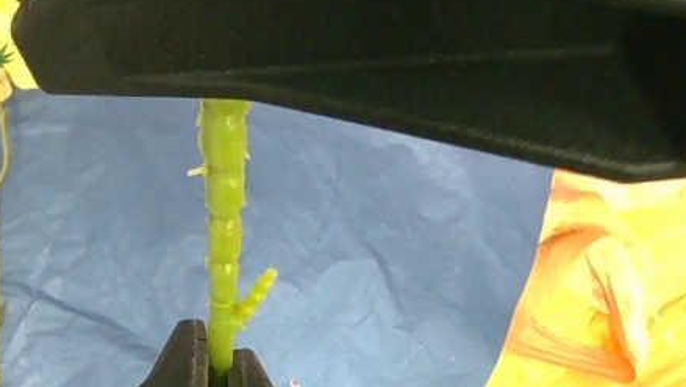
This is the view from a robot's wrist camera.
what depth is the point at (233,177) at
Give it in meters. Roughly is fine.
roughly 0.11 m

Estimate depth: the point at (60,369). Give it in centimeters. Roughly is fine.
roughly 35 cm

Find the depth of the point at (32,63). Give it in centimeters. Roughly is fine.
roughly 8 cm

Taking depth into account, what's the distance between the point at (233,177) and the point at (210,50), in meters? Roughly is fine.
roughly 0.03 m

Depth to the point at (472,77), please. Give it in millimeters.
roughly 86 mm

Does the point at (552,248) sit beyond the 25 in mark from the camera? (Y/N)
N

